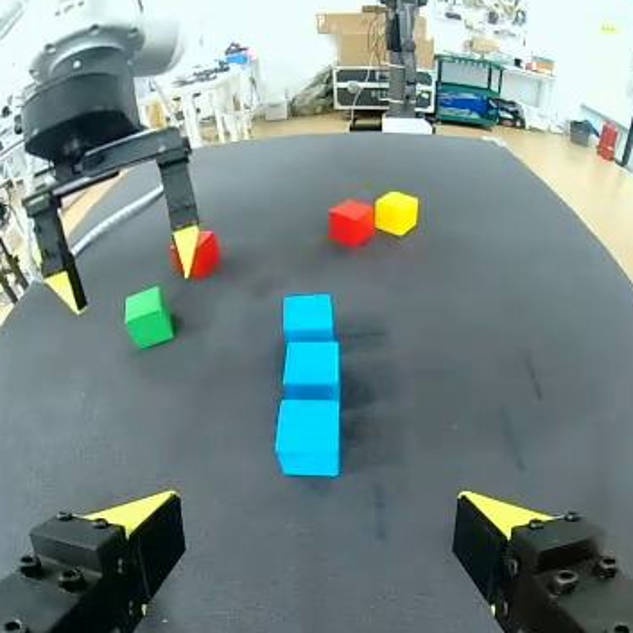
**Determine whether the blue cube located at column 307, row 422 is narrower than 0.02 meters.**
No

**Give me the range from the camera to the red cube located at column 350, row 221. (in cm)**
32 centimeters

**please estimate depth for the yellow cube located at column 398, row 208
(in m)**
0.33 meters

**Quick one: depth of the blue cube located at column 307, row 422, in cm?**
18 centimeters

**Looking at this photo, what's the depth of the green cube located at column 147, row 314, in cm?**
25 centimeters

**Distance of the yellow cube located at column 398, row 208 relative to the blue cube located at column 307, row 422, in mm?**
235 millimeters

